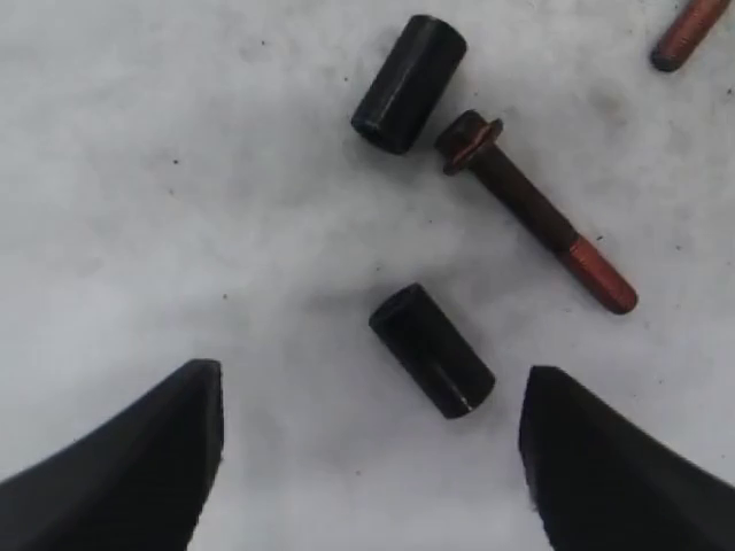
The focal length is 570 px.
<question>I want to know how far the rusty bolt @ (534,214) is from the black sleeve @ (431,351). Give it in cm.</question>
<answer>5.0 centimetres</answer>
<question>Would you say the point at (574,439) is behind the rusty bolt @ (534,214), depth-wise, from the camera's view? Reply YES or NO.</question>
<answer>NO</answer>
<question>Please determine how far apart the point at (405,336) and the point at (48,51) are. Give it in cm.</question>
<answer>12.0 centimetres</answer>
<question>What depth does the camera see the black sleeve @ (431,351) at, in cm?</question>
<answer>15.0 centimetres</answer>
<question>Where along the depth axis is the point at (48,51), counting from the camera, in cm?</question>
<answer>15.0 centimetres</answer>
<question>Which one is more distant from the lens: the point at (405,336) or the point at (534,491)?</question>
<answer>the point at (405,336)</answer>
